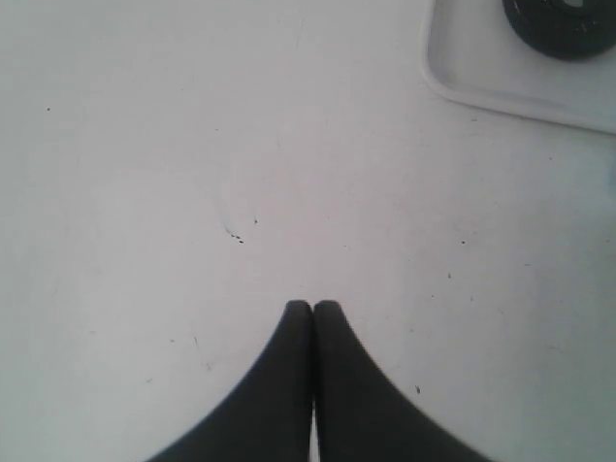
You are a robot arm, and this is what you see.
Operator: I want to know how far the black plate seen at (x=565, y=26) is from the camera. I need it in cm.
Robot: 32.7 cm.
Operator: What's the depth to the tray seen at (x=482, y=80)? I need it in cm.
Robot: 33.6 cm.
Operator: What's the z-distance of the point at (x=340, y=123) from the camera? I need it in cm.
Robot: 32.8 cm.
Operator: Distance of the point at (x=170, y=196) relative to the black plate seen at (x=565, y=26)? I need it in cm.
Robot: 29.4 cm.
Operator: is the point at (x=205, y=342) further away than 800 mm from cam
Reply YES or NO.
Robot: NO.
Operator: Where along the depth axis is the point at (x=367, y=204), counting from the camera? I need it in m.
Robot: 0.323 m.
